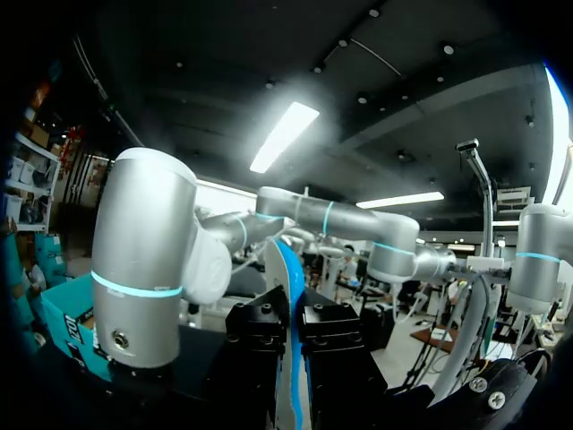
Which is closest to the camera between the spot at pixel (x=329, y=110) and the spot at pixel (x=283, y=69)?
spot at pixel (x=283, y=69)

Camera-wise, the spot at pixel (x=300, y=58) or the spot at pixel (x=273, y=104), which is closer?
spot at pixel (x=300, y=58)

Distance, the spot at pixel (x=414, y=166) to the spot at pixel (x=376, y=141), in m? Round it. Number only.
1.0

The spot at pixel (x=376, y=141) is how far from the camera, in m? Round it. Number only.
2.5

Which is nearer to us in this shot, the spot at pixel (x=444, y=270) or the spot at pixel (x=414, y=166)?
spot at pixel (x=444, y=270)

